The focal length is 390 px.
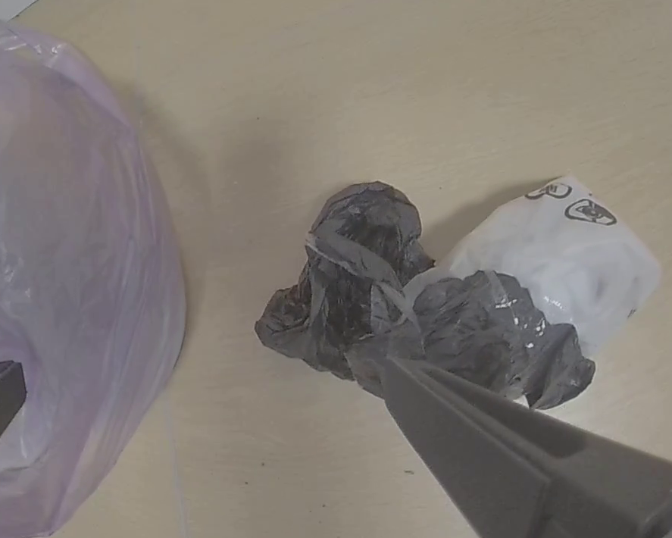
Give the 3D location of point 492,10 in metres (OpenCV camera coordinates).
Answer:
(0.126, -0.174, 0.251)

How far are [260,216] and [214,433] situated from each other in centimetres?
15.4

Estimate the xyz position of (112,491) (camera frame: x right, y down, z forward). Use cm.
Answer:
(-15.9, 18.8, 26.8)

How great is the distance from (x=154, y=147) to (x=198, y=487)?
0.878ft

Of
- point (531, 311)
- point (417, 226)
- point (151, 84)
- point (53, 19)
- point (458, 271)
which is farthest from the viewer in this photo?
point (53, 19)

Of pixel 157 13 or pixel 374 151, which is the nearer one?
pixel 374 151

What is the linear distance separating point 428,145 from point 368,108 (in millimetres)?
48

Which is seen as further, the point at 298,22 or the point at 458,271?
the point at 298,22

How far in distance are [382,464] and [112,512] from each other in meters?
0.212

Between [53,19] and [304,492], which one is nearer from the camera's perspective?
[304,492]

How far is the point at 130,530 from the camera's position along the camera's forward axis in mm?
262

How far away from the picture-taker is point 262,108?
0.909 feet

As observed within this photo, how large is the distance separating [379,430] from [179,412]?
0.446 feet

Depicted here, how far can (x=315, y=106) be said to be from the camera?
0.884ft

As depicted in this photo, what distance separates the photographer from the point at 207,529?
0.836 ft

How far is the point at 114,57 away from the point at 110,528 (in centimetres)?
43.7

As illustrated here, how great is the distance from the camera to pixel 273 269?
0.266 m

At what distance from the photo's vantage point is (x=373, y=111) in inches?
10.32

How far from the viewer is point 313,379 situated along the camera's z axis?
0.836 ft

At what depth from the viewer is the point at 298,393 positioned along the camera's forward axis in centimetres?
25.6

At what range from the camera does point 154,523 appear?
261 millimetres

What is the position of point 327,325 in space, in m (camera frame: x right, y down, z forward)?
(-0.004, 0.027, 0.200)

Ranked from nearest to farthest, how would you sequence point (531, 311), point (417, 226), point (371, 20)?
point (531, 311) < point (417, 226) < point (371, 20)
